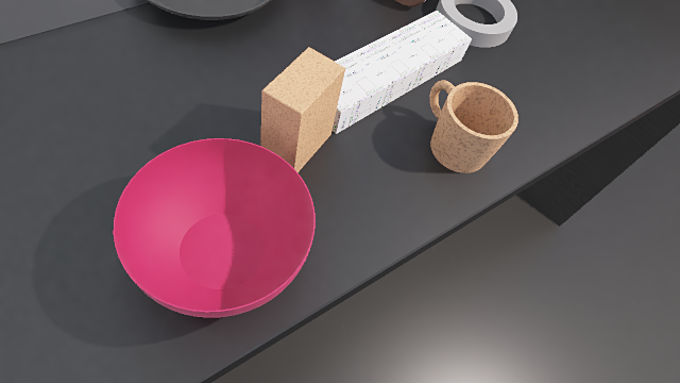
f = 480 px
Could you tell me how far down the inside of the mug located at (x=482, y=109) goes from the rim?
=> 69 millimetres
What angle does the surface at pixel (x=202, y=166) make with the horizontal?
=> 64 degrees
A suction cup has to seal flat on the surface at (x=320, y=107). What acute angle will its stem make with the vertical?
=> 90 degrees
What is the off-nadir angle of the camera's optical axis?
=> 33 degrees
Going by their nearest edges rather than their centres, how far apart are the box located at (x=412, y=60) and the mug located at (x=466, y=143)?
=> 33 millimetres
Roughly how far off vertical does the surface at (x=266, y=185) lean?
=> 35 degrees
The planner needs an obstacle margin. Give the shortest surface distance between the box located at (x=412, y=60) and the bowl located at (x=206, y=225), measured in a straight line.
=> 111 millimetres
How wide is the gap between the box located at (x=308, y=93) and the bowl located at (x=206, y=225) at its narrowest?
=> 28 millimetres
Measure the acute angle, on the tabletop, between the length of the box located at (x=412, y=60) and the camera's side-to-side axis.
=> 41 degrees
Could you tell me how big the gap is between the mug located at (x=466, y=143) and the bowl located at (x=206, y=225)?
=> 178 millimetres
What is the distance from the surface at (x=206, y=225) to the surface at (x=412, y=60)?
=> 315 millimetres
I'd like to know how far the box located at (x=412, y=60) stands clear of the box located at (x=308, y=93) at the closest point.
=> 5 millimetres
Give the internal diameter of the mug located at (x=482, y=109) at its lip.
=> 70 millimetres
